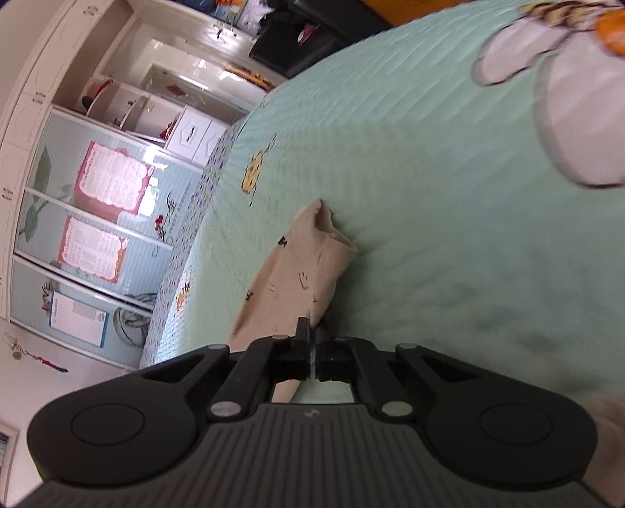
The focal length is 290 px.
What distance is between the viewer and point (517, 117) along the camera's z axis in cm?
9.3

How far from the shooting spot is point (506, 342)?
0.08 meters

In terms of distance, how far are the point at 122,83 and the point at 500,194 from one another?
3087 mm

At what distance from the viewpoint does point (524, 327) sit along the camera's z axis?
75 mm

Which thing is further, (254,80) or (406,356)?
(254,80)

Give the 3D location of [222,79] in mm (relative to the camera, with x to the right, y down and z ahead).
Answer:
(-1261, -2450, 3366)

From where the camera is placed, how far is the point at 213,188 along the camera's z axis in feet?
2.74

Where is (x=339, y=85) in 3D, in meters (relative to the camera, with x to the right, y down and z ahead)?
(0.026, -0.176, 0.262)

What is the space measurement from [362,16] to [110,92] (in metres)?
2.39

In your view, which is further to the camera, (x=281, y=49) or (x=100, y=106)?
(x=100, y=106)

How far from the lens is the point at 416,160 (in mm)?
143

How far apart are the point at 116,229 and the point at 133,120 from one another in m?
0.97

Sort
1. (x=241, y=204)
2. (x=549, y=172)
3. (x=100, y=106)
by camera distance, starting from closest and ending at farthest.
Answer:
(x=549, y=172) < (x=241, y=204) < (x=100, y=106)

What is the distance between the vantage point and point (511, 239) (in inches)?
3.47

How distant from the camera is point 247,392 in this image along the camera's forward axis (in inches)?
2.48

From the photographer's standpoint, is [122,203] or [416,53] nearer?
[416,53]

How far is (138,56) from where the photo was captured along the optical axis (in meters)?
2.33

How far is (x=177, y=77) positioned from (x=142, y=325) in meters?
3.15

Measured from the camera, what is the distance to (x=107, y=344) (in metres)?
2.27

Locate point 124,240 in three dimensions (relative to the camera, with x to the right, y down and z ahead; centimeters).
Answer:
(-159.5, -13.6, 209.2)

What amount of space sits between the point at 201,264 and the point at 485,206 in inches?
21.20

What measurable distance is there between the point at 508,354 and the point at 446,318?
0.03 metres

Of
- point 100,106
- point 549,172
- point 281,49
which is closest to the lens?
point 549,172
